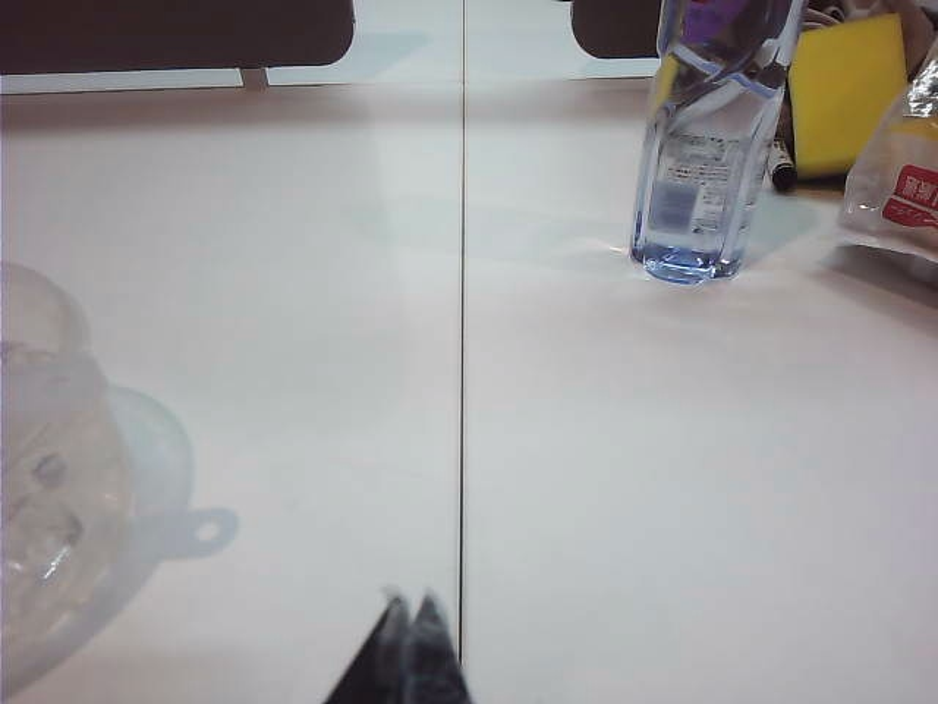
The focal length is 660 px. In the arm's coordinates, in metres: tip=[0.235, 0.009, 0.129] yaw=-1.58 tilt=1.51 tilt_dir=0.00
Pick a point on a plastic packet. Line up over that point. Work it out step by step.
Plastic packet: pixel (903, 185)
Where the gripper would land: below the picture
Error right in the picture ≈ 0.216 m
Error up in the picture ≈ 0.273 m
Picture right, in the arm's axes = (cos(yaw), sin(yaw)) = (cos(-1.58), sin(-1.58)) = (-0.009, -1.000)
Picture up, in the arm's axes = (-sin(yaw), cos(yaw)) = (1.000, -0.009)
Move = error right · picture right + error up · picture up = 0.216 · (-0.009, -1.000) + 0.273 · (1.000, -0.009) = (0.271, -0.218) m
Goal = tip + move = (0.235, 0.009) + (0.271, -0.218) = (0.506, -0.209) m
Distance to move = √(0.271² + (-0.218)²) = 0.348 m
Already lined up (within 0.02 m)? 0.348 ≥ 0.02, so no
